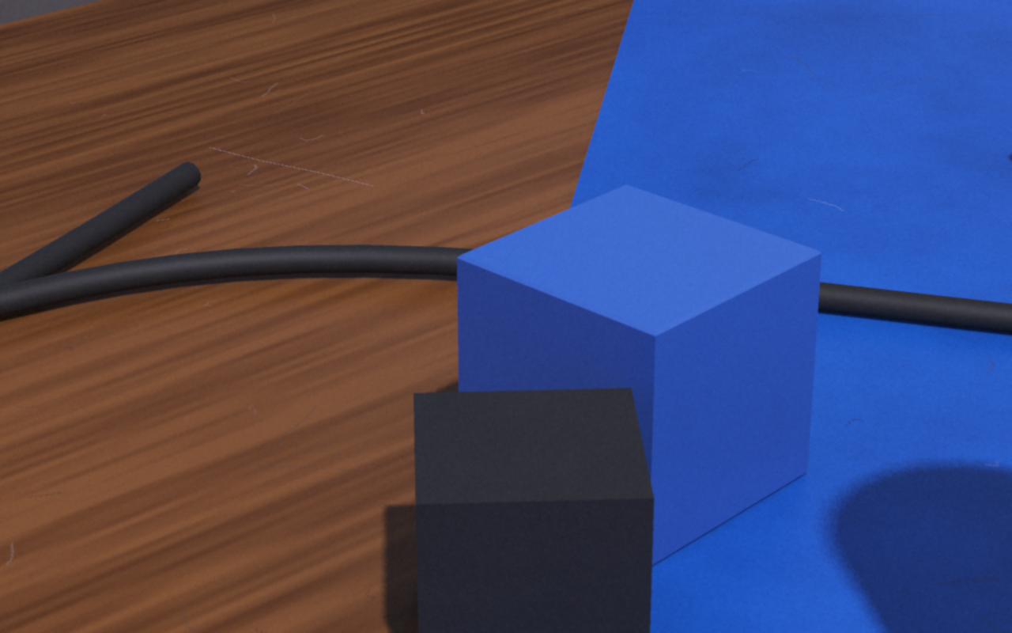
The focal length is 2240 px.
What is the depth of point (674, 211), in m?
0.44
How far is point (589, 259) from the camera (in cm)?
41.6
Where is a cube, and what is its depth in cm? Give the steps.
Location: (532, 512)
Opposite edges: (416, 514), (653, 509)
Size in pixels = sqrt((653 - 416)^2 + (514 - 509)^2) = 237 px
Actual size ≈ 3.8 cm
Depth = focal length * actual size / size in pixels = 2240 * 3.8 / 237 = 35.9 cm
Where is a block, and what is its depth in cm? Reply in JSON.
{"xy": [661, 336], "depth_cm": 39.0}
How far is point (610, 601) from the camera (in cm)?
36.5
